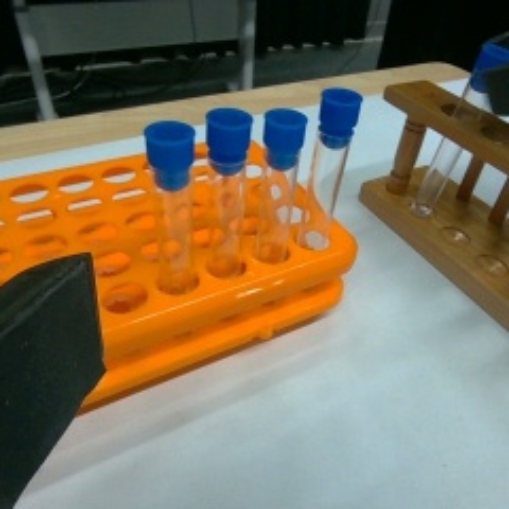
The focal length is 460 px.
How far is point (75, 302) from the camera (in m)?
0.077
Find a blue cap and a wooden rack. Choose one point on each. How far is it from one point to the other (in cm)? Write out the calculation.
Blue cap: at (168, 134), depth ≈ 14.9 cm
Wooden rack: at (493, 257), depth ≈ 27.8 cm
Gap in the image plane ≈ 17.0 cm
Depth gap = 27.8 - 14.9 = 12.9 cm
Straight-line distance = √(gap in the image plane² + depth gap²) = √(17.0² + 12.9²) = 21.3 cm
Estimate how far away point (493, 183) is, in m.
0.370
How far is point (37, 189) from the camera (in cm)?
24.0
